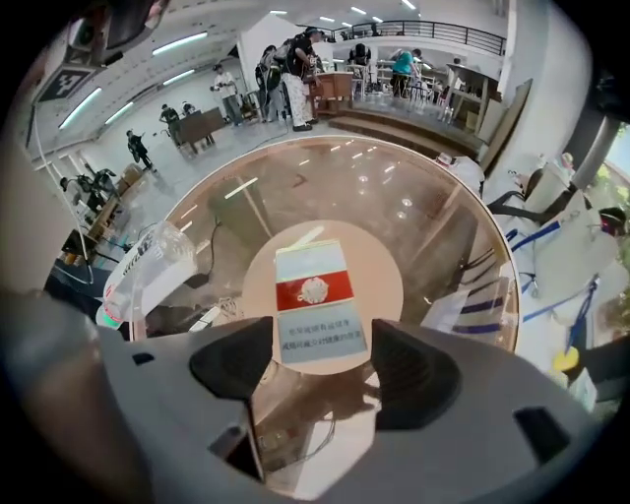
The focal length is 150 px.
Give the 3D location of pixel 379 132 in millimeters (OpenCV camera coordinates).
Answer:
(654, -1283, 1329)

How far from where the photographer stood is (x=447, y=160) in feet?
1.794

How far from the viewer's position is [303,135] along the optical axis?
1.598 meters

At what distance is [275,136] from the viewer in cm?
171.9

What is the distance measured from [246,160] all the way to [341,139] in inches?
9.74

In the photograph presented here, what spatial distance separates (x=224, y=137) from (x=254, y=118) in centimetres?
148.1

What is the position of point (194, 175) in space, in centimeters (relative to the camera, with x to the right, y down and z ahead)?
(-158.6, -91.8, 142.7)

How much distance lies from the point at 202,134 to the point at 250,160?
3.320 metres

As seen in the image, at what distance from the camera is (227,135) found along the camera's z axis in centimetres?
241.9

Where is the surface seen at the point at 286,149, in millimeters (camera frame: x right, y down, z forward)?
(-87, -258, 339)

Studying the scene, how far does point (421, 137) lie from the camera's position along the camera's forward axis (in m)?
1.210

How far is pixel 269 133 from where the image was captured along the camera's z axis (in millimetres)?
1871

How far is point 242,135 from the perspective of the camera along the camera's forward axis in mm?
2115

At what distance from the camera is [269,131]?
1.945 metres

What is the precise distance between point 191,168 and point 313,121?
6.541 ft

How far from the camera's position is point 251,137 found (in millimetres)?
1902
